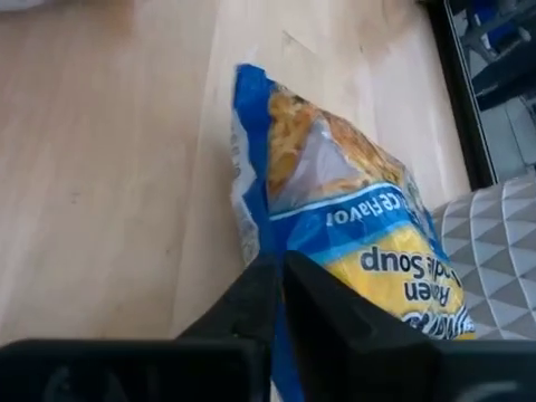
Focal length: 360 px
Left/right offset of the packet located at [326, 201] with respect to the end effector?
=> 0.7 inches to the right, roughly.
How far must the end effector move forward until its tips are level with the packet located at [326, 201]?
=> 0.7 inches ahead.
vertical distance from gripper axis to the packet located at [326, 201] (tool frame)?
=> That's 0.5 inches up, gripper frame.
